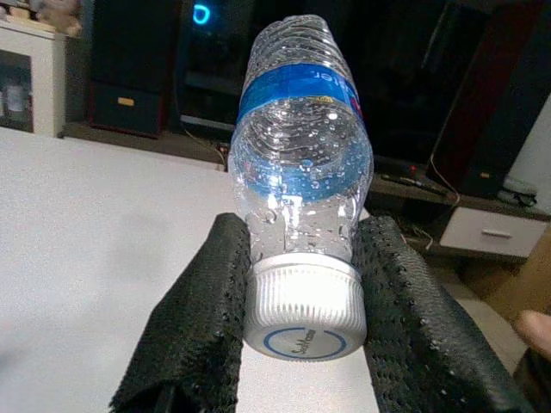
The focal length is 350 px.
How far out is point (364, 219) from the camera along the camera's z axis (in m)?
0.100

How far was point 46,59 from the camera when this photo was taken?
1014 millimetres

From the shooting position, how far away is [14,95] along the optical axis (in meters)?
1.107

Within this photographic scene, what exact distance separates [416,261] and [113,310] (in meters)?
0.289

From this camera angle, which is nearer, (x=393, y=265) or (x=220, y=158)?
(x=393, y=265)

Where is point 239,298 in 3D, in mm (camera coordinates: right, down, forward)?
(-8, 21, 76)

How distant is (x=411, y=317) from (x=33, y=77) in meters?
1.290

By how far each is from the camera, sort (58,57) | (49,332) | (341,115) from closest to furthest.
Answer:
(341,115) < (49,332) < (58,57)

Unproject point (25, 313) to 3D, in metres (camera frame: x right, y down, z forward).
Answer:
(-0.198, 0.088, 0.271)

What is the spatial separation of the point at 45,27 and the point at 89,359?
1162mm

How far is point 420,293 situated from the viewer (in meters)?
0.065

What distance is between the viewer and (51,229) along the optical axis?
380 mm

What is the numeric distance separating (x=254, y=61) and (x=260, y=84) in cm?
3.3

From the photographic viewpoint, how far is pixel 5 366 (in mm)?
229

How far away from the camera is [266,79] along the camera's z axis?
12.9cm

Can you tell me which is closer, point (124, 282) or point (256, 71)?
point (256, 71)

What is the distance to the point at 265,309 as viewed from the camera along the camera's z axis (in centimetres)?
7.7
